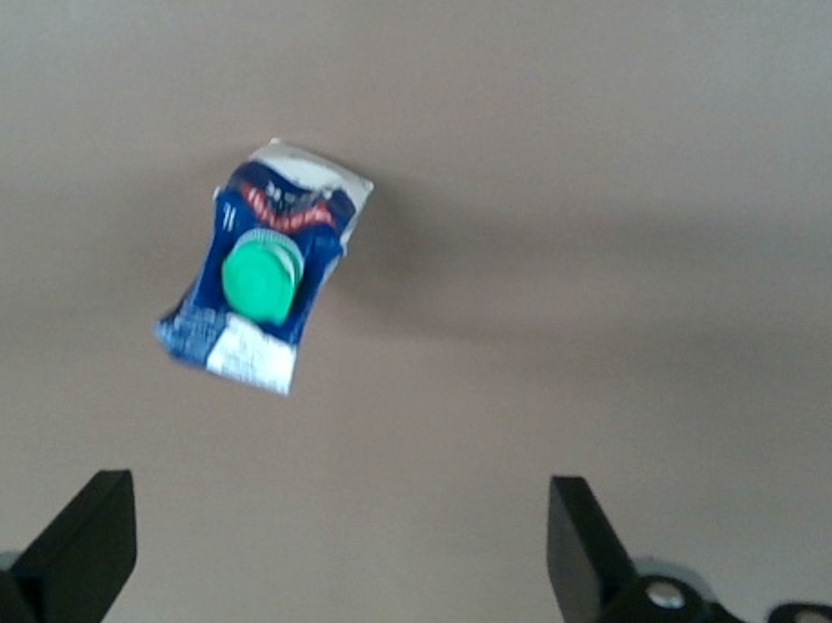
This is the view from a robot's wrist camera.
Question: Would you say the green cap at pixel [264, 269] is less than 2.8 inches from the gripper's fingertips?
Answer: no

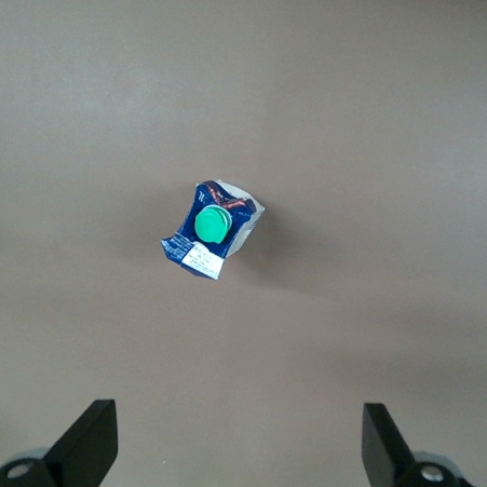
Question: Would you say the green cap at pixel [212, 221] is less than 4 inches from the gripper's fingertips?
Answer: no

